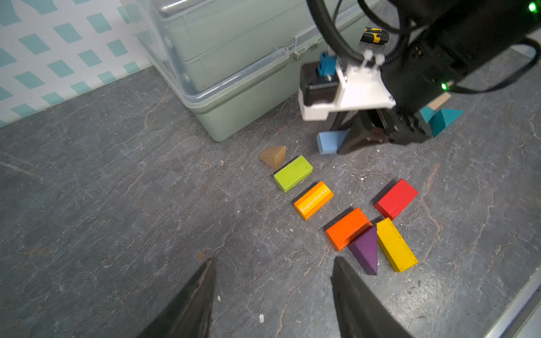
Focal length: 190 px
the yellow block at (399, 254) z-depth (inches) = 9.8
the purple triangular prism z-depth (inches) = 9.5
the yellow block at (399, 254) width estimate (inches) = 1.3
